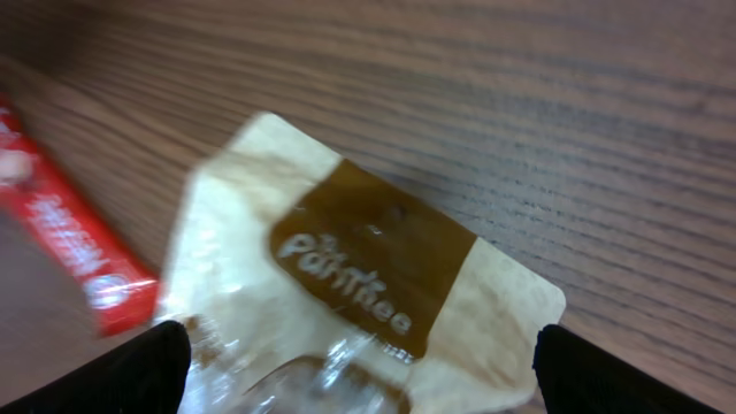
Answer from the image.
Question: If the thin red packet at [44, 202] and the glossy cream packet at [399, 282] traded places, would the thin red packet at [44, 202] end up to the left or right of the glossy cream packet at [399, 282]?
Answer: Right.

Question: Reading the image from its top edge downward, does the thin red packet at [44, 202] come after the glossy cream packet at [399, 282]?
Answer: No.

Question: Which way could the glossy cream packet at [399, 282] slide in the image and risk hitting the thin red packet at [44, 202], left or right?
Answer: Left.

